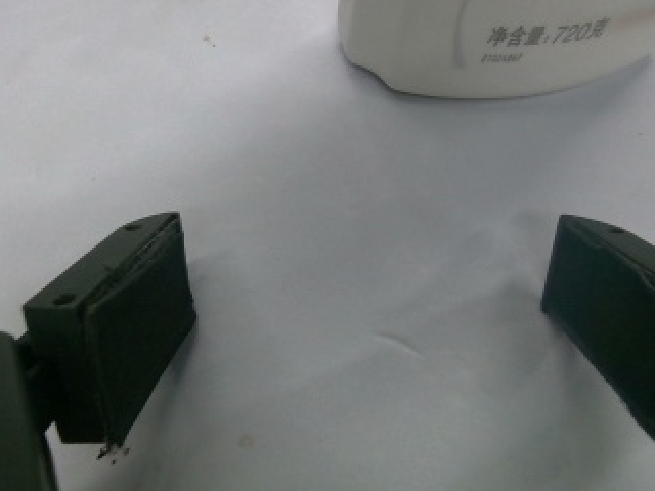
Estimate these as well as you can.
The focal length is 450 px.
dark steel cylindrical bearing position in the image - Dark steel cylindrical bearing not visible
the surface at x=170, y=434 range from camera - 3.6 inches
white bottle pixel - x=508, y=39
